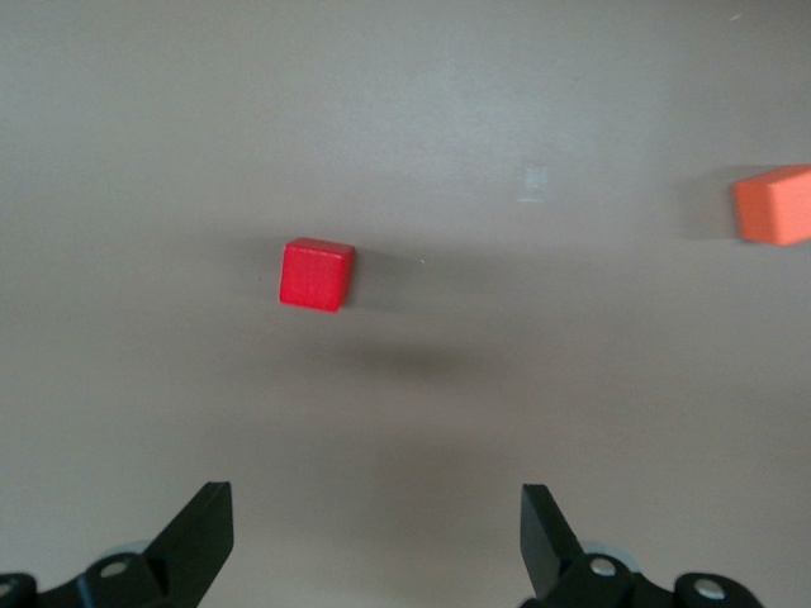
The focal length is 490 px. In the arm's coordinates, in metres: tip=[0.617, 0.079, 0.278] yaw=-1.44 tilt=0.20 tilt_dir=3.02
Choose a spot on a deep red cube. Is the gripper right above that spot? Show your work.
Deep red cube: pixel (317, 266)
Where the gripper would land: (413, 289)
Error right in the image ≈ -0.072 m
Error up in the image ≈ 0.032 m
Image right, in the arm's axes = (cos(yaw), sin(yaw)) = (cos(-1.44), sin(-1.44)) = (0.130, -0.991)
Image up, in the arm's axes = (-sin(yaw), cos(yaw)) = (0.991, 0.130)
Move = error right × image right + error up × image up = -0.072 × (0.130, -0.991) + 0.032 × (0.991, 0.130) = (0.022, 0.076) m
New position = tip + move = (0.617, 0.079) + (0.022, 0.076) = (0.639, 0.155) m
Distance to move = √(0.022² + 0.076²) = 0.079 m
Lined up (within 0.02 m)? 0.079 ≥ 0.02, so no
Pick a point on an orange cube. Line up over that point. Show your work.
Orange cube: pixel (773, 202)
Where the gripper would land: (413, 289)
Error right in the image ≈ 0.274 m
Error up in the image ≈ 0.077 m
Image right, in the arm's axes = (cos(yaw), sin(yaw)) = (cos(-1.44), sin(-1.44)) = (0.130, -0.991)
Image up, in the arm's axes = (-sin(yaw), cos(yaw)) = (0.991, 0.130)
Move = error right × image right + error up × image up = 0.274 × (0.130, -0.991) + 0.077 × (0.991, 0.130) = (0.112, -0.262) m
New position = tip + move = (0.617, 0.079) + (0.112, -0.262) = (0.729, -0.183) m
Distance to move = √(0.112² + (-0.262)²) = 0.285 m
Lined up before moving (within 0.02 m)? 0.285 ≥ 0.02, so no
